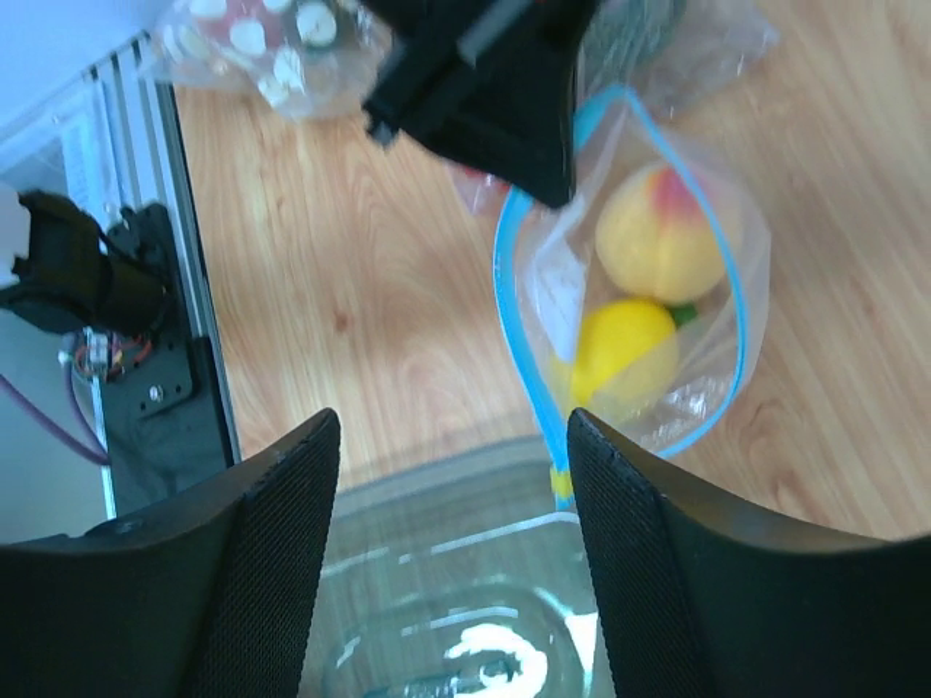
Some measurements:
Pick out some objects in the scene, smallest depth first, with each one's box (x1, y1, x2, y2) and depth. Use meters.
- yellow lemon: [595, 163, 740, 305]; 0.293 m
- yellow lemon: [569, 298, 679, 419]; 0.307 m
- clear plastic bag: [451, 0, 778, 215]; 0.351 m
- clear plastic container: [300, 438, 614, 698]; 0.373 m
- clear plastic bag: [143, 0, 391, 121]; 0.436 m

